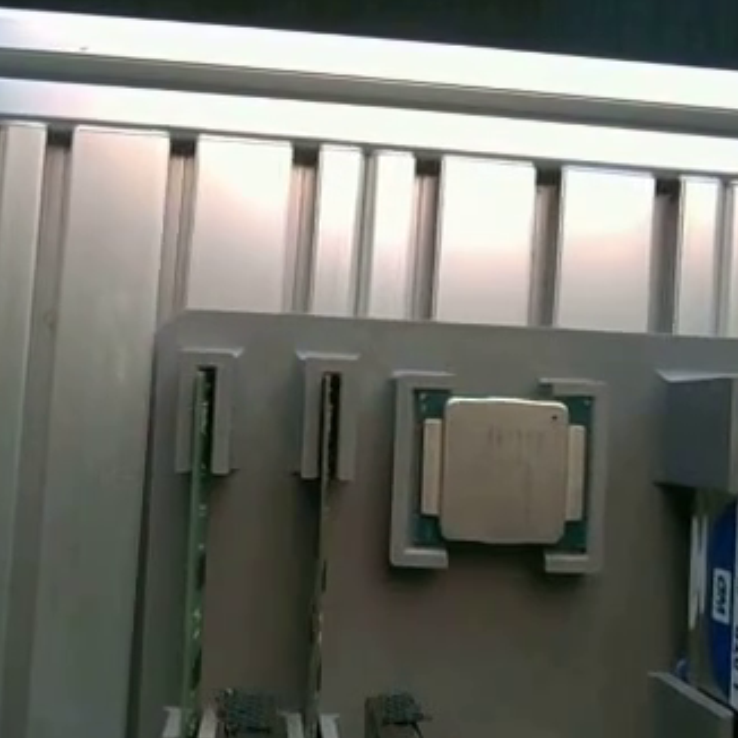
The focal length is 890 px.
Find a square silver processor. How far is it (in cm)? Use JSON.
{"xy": [508, 447], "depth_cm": 26.6}
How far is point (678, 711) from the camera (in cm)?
26.5
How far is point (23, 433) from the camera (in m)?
0.283
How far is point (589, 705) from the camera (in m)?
0.279
